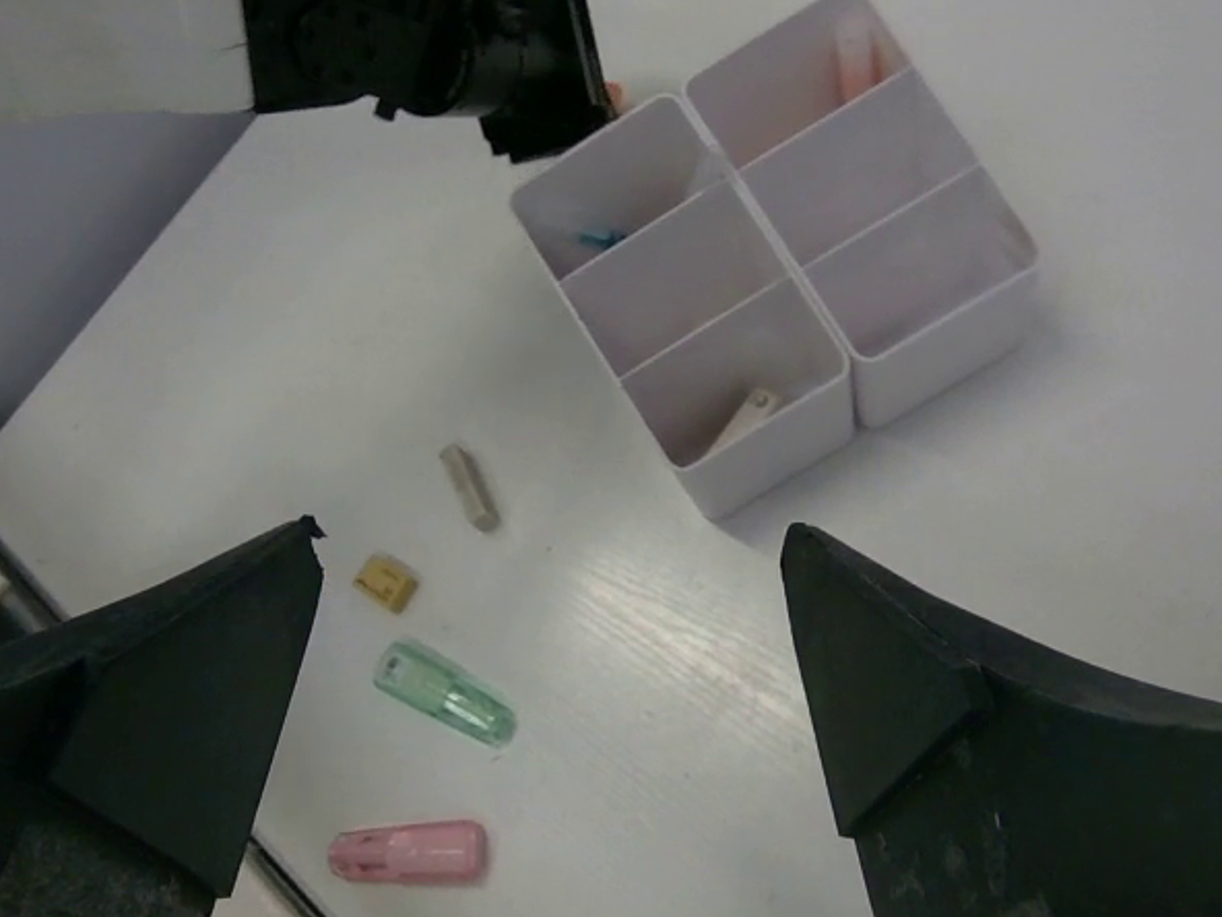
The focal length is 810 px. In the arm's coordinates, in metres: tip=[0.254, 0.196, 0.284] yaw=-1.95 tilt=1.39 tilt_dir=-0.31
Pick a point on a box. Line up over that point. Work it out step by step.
Box: pixel (936, 352)
Going straight down, the gripper lands at: (783, 750)
Offset right in the image ≈ 0.098 m
Offset up in the image ≈ 0.160 m
Image right, in the arm's axes = (cos(yaw), sin(yaw)) = (cos(-1.95), sin(-1.95)) = (-0.370, -0.929)
Image up, in the arm's axes = (-sin(yaw), cos(yaw)) = (0.929, -0.370)
Move = offset right × image right + offset up × image up = 0.098 × (-0.370, -0.929) + 0.160 × (0.929, -0.370) = (0.112, -0.150) m
Target = tip + move = (0.254, 0.196) + (0.112, -0.150) = (0.366, 0.046) m
Distance to move = √(0.112² + (-0.150)²) = 0.187 m
Already lined up (within 0.02 m)? 0.187 ≥ 0.02, so no
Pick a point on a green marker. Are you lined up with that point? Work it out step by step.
Green marker: pixel (444, 697)
Going straight down, the gripper lands at: (783, 750)
Offset right in the image ≈ -0.169 m
Offset up in the image ≈ 0.033 m
Image right, in the arm's axes = (cos(yaw), sin(yaw)) = (cos(-1.95), sin(-1.95)) = (-0.370, -0.929)
Image up, in the arm's axes = (-sin(yaw), cos(yaw)) = (0.929, -0.370)
Move = offset right × image right + offset up × image up = -0.169 × (-0.370, -0.929) + 0.033 × (0.929, -0.370) = (0.093, 0.145) m
Target = tip + move = (0.254, 0.196) + (0.093, 0.145) = (0.347, 0.341) m
Distance to move = √(0.093² + 0.145²) = 0.172 m
Lined up (within 0.02 m)? 0.172 ≥ 0.02, so no
